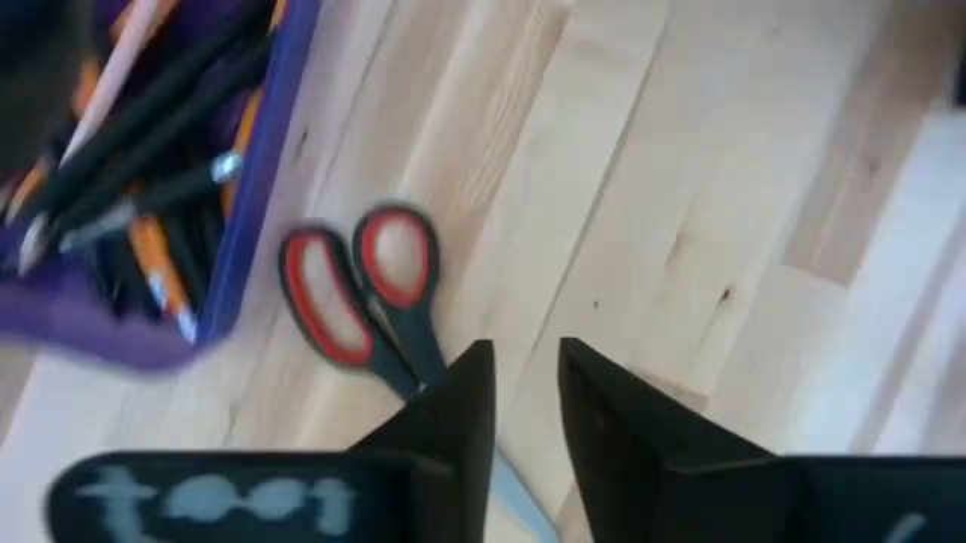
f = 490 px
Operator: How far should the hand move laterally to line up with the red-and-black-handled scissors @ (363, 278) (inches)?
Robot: left 2.7 inches
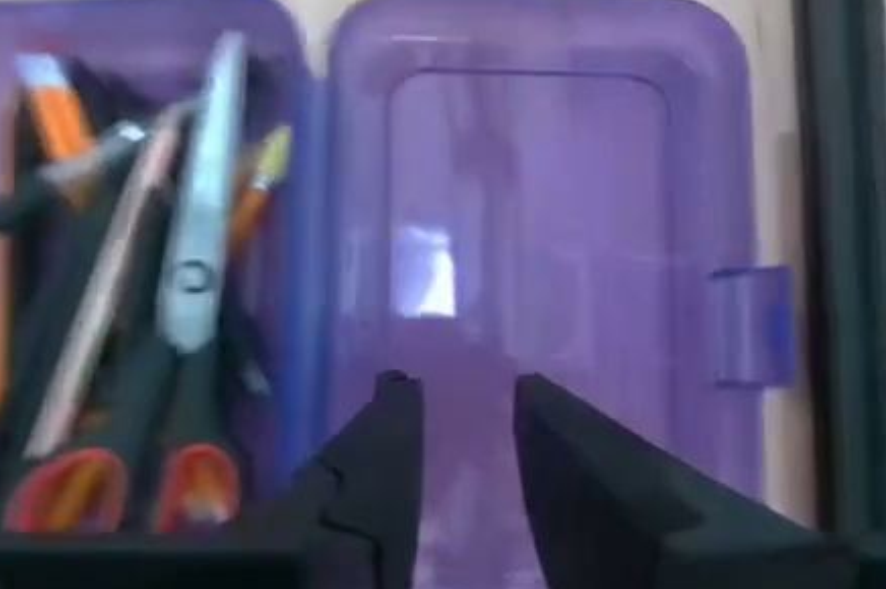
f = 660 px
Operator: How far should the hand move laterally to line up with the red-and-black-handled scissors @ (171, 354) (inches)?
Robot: left 3.5 inches
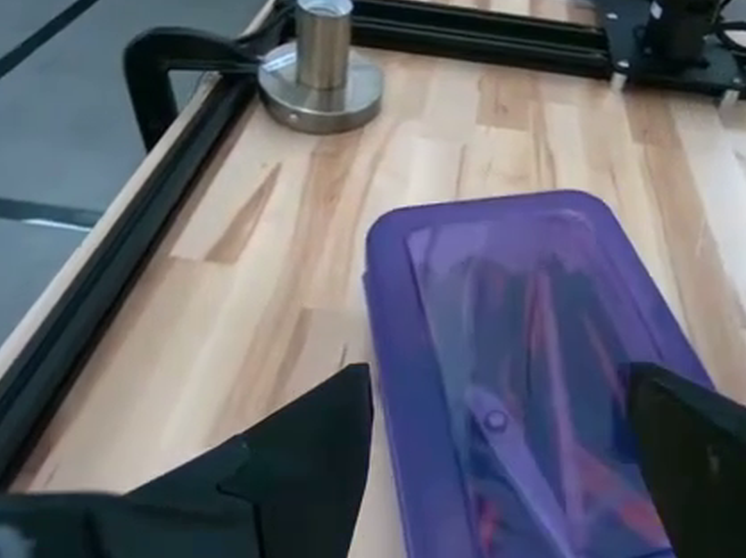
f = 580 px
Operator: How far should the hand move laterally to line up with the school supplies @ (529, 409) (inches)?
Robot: right 0.8 inches
